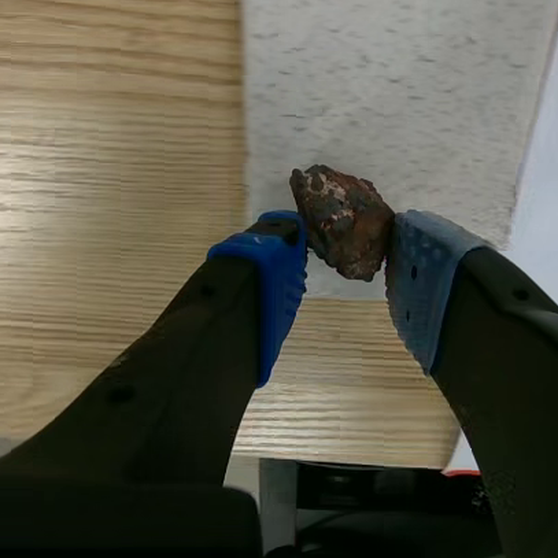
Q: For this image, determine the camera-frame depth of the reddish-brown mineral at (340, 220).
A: approximately 5.0 inches
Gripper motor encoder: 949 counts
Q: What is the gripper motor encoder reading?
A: The gripper motor encoder reads 949 counts.
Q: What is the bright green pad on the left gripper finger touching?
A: The pad on the left finger is blue, not green, and it is touching the rock.
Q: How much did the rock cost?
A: Can't tell from the photo.
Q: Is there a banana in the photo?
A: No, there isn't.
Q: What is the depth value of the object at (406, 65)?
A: approximately 4.2 inches
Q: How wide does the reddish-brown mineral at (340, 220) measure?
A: approximately 0.9 inches
